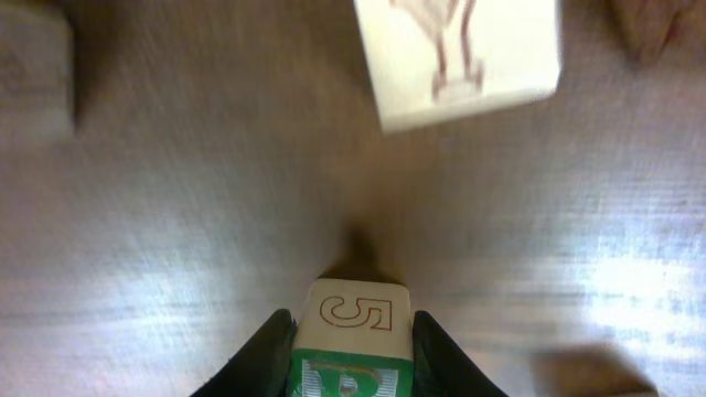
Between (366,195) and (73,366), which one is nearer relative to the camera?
(366,195)

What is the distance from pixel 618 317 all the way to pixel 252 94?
0.402 ft

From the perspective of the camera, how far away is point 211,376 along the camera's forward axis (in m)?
0.130

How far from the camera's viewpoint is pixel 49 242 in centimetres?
11.5

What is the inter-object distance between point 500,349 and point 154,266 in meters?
0.114

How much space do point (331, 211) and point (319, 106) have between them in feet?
0.095

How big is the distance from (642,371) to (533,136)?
0.086 meters

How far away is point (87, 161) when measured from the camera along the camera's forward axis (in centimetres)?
10.3

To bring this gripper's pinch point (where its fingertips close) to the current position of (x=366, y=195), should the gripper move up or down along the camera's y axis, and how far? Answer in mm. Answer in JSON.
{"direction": "up", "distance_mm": 35}

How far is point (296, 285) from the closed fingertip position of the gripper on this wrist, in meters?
0.025

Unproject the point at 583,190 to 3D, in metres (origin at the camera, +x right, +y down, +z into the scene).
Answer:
(0.061, -0.002, 0.093)

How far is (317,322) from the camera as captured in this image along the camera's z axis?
8.7 centimetres

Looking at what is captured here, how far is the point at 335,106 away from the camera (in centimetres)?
9.1

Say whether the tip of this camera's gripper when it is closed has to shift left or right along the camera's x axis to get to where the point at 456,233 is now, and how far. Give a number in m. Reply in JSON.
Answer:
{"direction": "right", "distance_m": 0.030}

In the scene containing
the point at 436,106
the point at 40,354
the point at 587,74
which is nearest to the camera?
the point at 436,106

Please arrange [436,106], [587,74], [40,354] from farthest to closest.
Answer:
[40,354], [587,74], [436,106]

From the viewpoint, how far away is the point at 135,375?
0.440 feet

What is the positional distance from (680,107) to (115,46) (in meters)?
0.139

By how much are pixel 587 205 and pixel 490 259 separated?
0.029 m

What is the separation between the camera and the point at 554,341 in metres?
0.110

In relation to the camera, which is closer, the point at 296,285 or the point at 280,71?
the point at 280,71

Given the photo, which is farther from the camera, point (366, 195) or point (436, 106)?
point (366, 195)

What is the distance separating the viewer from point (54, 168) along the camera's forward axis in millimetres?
105

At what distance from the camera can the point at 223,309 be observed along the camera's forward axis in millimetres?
118

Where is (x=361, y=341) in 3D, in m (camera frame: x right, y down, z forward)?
(0.003, 0.033, 0.082)

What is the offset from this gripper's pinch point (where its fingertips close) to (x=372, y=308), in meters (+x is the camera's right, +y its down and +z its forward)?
(0.006, -0.006, -0.001)

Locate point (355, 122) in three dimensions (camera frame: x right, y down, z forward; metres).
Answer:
(0.001, -0.019, 0.092)
